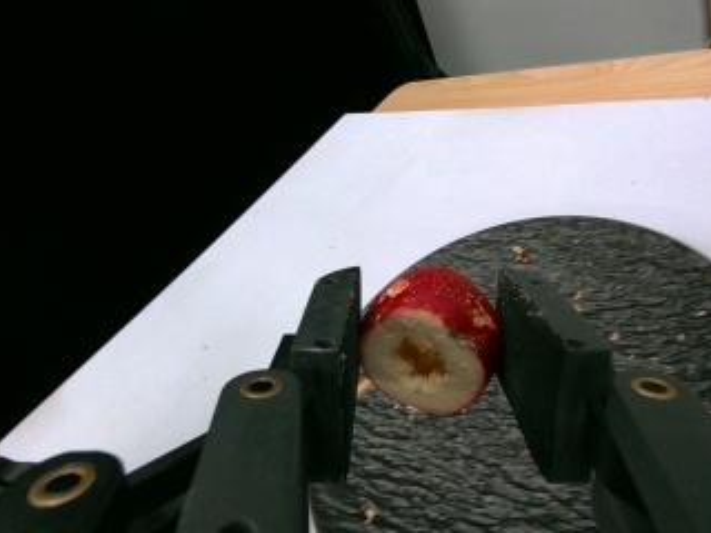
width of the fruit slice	0.026 metres
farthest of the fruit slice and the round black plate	The round black plate
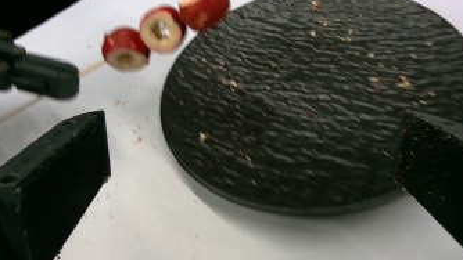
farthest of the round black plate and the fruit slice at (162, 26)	The round black plate
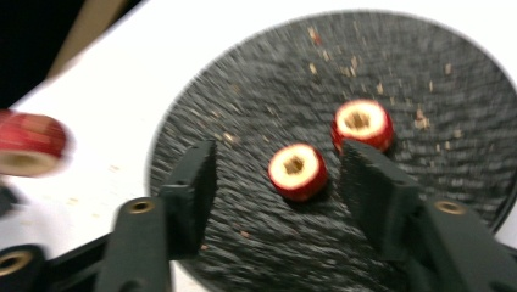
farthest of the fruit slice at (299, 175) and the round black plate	The round black plate
